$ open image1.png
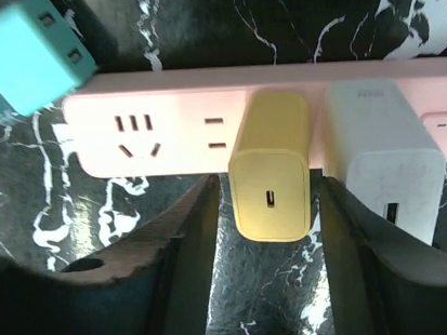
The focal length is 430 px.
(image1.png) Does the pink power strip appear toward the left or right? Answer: left
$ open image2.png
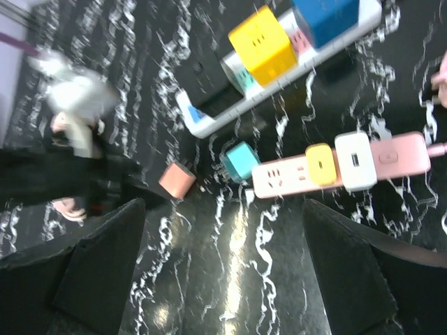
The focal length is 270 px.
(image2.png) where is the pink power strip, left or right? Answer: right
